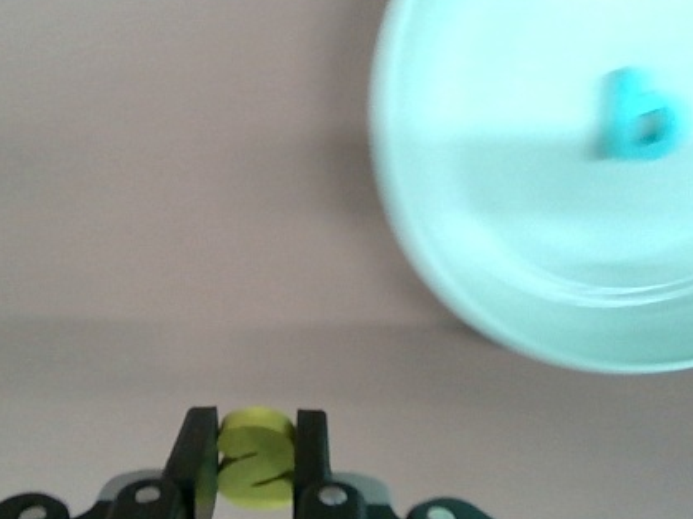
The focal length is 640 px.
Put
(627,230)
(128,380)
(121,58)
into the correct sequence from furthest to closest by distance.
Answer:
(128,380), (627,230), (121,58)

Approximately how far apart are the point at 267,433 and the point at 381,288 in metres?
0.113

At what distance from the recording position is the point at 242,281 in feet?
0.828

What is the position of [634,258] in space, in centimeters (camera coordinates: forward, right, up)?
(25.1, 10.9, 0.1)

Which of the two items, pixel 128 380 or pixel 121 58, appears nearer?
pixel 121 58

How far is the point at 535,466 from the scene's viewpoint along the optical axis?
0.955ft

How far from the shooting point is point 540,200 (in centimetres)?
24.0

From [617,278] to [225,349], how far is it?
6.15 inches

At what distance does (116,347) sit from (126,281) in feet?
0.100

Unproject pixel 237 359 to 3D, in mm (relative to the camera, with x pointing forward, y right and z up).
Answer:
(265, -46, -41)

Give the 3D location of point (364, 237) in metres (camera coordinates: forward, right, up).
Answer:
(0.247, 0.006, 0.009)

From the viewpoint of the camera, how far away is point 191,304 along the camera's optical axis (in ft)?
0.838

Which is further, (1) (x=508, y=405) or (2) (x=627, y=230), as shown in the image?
(1) (x=508, y=405)

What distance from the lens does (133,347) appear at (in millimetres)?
261

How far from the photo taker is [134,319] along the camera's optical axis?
0.257m

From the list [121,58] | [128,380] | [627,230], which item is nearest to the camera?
[121,58]

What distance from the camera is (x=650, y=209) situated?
0.800 feet

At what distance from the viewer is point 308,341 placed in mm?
263

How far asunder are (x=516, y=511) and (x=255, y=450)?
190 millimetres

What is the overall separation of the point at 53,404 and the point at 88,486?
45 millimetres

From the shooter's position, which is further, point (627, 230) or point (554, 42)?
point (627, 230)

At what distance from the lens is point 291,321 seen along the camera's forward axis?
26.0cm

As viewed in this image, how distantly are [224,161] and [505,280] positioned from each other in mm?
114
